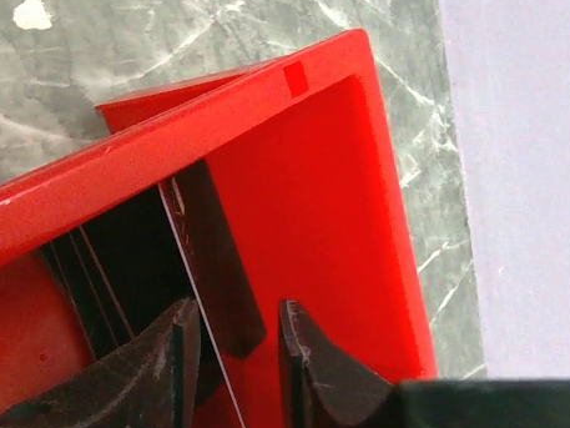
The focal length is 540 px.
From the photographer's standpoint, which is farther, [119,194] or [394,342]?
[394,342]

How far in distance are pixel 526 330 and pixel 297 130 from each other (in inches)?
12.85

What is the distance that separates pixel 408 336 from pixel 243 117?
9.8 cm

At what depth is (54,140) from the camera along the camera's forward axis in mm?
162

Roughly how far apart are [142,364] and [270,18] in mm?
179

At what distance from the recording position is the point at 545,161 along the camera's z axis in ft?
1.17

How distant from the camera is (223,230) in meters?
0.20

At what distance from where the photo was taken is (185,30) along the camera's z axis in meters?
0.20

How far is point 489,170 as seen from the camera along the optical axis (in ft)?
1.25

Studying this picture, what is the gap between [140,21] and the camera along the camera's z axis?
185 mm

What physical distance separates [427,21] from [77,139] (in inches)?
9.83

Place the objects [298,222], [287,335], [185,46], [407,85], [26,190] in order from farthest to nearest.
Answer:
[407,85] → [185,46] → [298,222] → [287,335] → [26,190]

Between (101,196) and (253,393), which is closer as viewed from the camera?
(101,196)

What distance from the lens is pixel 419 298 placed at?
0.570 ft

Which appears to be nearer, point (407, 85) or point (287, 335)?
point (287, 335)

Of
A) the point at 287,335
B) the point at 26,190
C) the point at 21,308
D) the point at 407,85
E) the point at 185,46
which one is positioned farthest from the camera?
the point at 407,85

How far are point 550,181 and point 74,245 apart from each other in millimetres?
312

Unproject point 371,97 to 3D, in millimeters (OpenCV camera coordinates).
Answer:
(23, -31, 147)

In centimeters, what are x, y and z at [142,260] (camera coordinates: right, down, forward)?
(-4.6, 1.5, 17.1)

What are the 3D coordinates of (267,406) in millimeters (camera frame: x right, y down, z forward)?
(-6, 69, 190)

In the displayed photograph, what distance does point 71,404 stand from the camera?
74mm

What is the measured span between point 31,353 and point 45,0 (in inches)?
4.11

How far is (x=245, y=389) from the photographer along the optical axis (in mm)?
198
